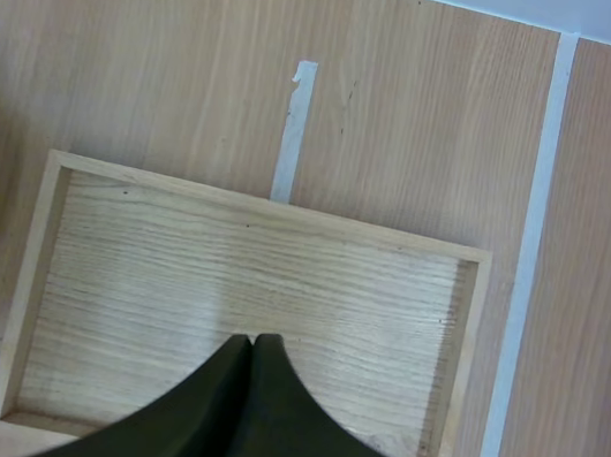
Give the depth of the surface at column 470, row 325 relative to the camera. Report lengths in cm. 26.1 cm
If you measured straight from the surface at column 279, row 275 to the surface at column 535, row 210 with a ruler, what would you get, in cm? 17.1 cm
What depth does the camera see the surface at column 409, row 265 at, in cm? 27.4 cm
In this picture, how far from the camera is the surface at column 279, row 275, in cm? 26.9 cm
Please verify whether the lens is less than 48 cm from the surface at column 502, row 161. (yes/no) Yes
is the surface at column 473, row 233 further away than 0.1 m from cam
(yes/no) Yes
